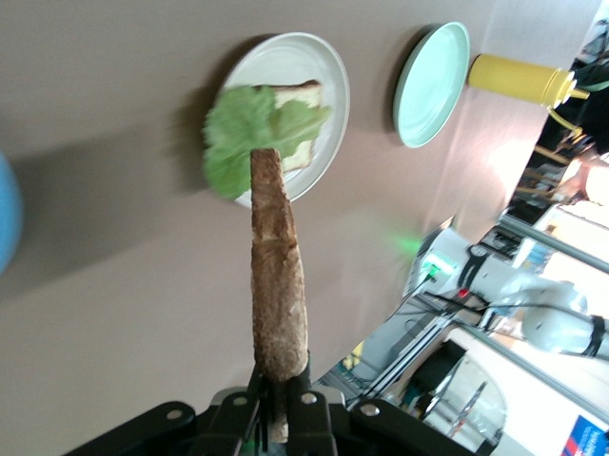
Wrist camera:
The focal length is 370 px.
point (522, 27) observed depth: 801 mm.
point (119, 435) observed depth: 99 mm.
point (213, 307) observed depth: 508 mm.
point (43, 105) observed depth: 267 mm.
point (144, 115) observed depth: 322 mm.
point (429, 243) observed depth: 1044 mm.
